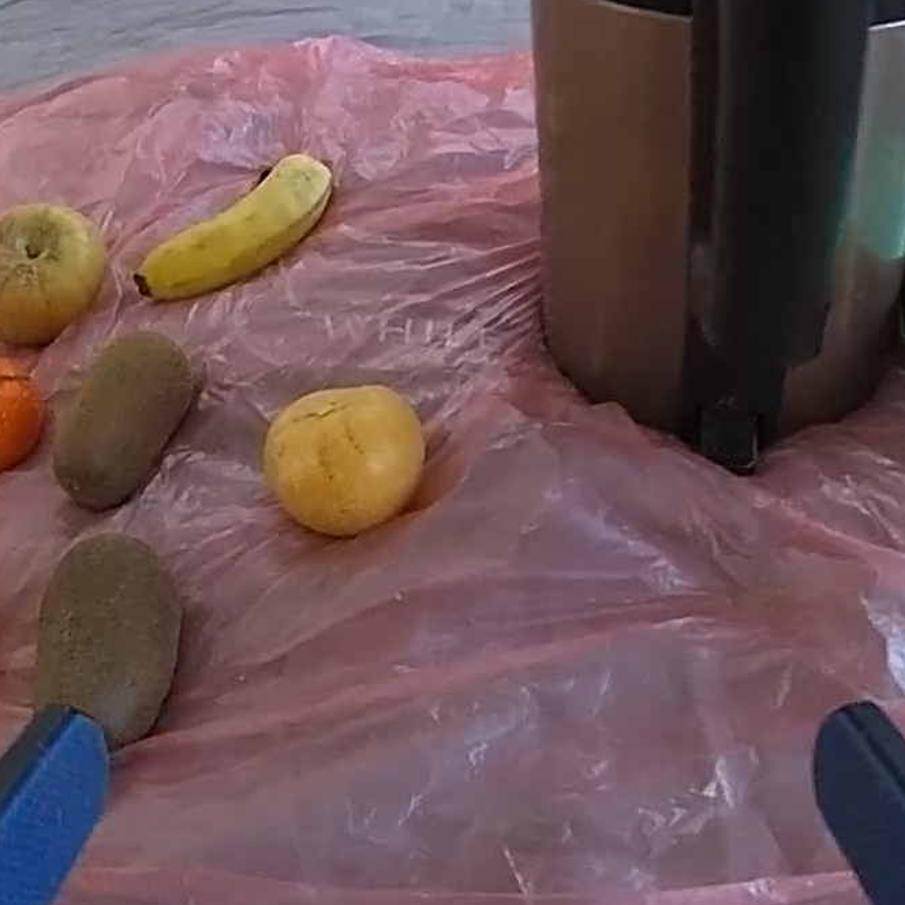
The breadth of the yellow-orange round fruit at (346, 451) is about 5 cm.
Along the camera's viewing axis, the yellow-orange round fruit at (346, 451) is 25 cm out.
